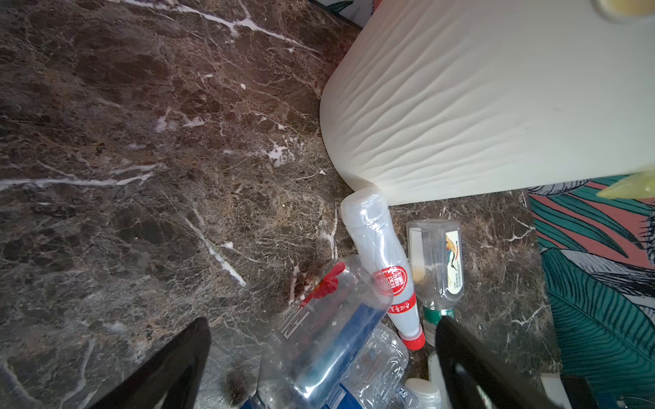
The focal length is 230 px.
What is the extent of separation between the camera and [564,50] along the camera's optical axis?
11.5cm

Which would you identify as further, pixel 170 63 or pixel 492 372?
pixel 170 63

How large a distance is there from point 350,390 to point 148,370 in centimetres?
20.6

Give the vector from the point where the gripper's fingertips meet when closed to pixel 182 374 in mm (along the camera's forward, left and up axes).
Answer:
(-18, 47, -5)

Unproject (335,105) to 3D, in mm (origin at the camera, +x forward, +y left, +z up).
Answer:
(285, -17, 107)

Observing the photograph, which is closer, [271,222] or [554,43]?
[554,43]

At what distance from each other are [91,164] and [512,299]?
0.699 m

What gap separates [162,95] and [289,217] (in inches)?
6.89

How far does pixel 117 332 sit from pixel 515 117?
1.064 feet

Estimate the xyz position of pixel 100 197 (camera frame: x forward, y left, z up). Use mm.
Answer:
(193, 186, 1)

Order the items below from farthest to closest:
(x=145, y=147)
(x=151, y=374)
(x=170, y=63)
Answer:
(x=170, y=63), (x=145, y=147), (x=151, y=374)

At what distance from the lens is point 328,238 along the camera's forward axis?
0.294 meters

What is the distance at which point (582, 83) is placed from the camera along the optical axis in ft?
0.388

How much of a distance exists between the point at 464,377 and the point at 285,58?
1.137ft

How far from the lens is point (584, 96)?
122mm

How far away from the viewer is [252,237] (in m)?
0.248

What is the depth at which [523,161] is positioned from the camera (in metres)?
0.168

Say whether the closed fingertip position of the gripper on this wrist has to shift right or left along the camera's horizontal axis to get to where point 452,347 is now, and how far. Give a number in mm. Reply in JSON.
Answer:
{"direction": "right", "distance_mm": 49}

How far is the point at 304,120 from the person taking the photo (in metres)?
0.310

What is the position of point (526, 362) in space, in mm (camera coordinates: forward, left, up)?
(462, -413, -310)

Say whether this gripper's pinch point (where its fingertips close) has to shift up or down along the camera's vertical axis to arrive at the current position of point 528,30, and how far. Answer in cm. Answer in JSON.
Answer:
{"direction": "up", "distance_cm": 13.3}

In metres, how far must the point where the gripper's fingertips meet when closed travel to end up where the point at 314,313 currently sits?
0.128

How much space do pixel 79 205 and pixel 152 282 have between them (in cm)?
8.1

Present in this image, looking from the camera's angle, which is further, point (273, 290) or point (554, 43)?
point (273, 290)

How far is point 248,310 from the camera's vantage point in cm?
23.3

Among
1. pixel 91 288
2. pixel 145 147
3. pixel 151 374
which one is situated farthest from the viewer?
pixel 145 147

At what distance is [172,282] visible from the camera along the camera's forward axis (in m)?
0.206
